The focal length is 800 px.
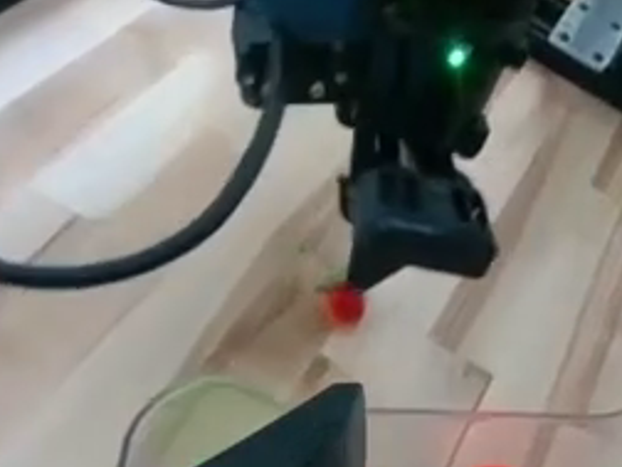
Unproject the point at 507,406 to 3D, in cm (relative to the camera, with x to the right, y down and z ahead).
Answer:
(10.7, 9.4, 42.1)

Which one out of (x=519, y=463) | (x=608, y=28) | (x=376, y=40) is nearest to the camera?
(x=376, y=40)

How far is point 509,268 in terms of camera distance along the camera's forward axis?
1.574ft

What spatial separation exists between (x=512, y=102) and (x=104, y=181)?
0.285m

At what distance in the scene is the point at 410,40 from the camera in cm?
31.9

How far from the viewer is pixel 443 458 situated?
0.396m

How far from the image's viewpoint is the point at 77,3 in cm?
54.6

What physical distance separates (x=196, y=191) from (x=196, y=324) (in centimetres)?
8.6

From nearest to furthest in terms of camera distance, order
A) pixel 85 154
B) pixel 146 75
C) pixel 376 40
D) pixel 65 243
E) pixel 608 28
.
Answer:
pixel 376 40
pixel 65 243
pixel 85 154
pixel 146 75
pixel 608 28

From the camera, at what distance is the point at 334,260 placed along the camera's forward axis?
460mm

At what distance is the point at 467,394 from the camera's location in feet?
1.382

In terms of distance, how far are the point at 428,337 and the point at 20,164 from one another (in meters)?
0.234

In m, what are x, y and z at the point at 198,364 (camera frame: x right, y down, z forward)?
(-0.052, 0.065, 0.407)

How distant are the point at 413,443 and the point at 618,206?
0.801 feet

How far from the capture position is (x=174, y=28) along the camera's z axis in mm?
551

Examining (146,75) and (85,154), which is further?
(146,75)

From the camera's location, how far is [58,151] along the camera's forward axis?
471 mm

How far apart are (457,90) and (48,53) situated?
0.934 ft

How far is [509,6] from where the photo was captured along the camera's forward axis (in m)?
0.306

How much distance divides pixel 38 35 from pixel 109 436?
0.855ft

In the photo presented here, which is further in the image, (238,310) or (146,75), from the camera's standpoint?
(146,75)

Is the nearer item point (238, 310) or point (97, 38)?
point (238, 310)

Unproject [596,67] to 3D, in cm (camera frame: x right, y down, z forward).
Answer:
(21.8, -12.7, 58.9)
